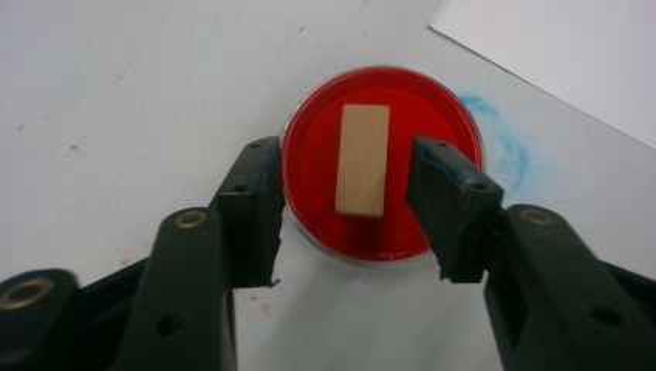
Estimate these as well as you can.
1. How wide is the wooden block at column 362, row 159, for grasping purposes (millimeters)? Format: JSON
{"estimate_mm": 14}
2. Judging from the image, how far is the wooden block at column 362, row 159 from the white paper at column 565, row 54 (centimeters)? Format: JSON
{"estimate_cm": 10.8}
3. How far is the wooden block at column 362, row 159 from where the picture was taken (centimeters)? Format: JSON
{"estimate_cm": 10.4}
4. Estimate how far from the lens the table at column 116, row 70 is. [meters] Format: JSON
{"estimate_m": 0.163}
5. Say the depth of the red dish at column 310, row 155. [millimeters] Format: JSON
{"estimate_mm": 131}
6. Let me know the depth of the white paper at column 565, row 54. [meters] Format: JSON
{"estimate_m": 0.141}
